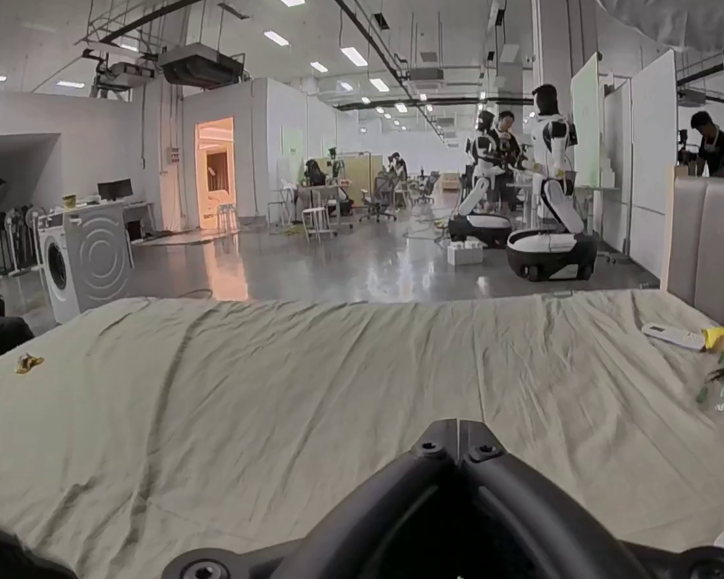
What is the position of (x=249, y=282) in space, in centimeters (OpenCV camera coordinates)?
(-110.3, -5.6, 354.9)

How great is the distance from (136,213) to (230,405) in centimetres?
794.5

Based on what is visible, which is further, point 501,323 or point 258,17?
point 258,17

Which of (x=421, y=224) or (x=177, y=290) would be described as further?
(x=421, y=224)

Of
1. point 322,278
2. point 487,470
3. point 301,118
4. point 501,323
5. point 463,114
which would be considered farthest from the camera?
point 301,118

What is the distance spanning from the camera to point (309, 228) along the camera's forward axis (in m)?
5.638

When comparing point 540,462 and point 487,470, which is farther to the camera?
point 540,462

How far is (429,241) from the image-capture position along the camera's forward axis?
4.611 meters

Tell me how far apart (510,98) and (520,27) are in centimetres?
147.1

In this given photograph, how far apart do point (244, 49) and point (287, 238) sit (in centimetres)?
449.0

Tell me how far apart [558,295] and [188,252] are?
5.544m

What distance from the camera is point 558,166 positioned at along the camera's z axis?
2291 millimetres

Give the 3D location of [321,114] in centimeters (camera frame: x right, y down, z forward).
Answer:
(-102.2, -370.9, 743.4)

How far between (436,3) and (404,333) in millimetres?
7581

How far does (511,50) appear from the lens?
5.740 meters

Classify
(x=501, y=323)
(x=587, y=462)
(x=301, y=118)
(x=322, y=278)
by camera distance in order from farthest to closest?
(x=301, y=118), (x=322, y=278), (x=501, y=323), (x=587, y=462)

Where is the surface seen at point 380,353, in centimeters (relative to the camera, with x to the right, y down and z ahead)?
(3.6, 13.0, 74.7)

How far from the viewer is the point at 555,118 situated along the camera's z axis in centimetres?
225.0

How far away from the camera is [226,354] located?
0.792m

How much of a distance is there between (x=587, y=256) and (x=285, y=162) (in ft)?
20.052

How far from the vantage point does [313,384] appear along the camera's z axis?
2.138ft

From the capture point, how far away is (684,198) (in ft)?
2.263

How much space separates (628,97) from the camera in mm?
2433
